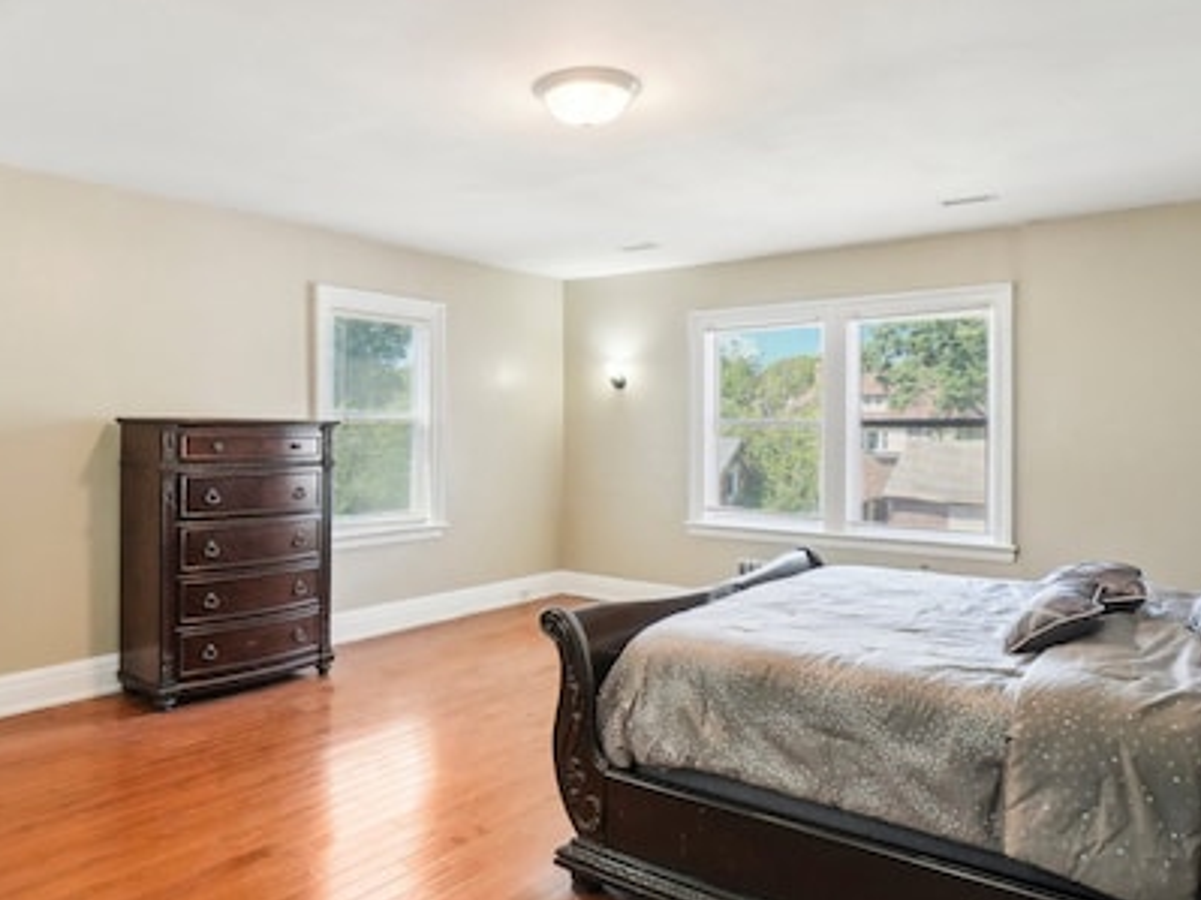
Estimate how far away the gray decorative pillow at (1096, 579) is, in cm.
283.5
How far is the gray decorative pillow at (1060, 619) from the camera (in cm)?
246.2
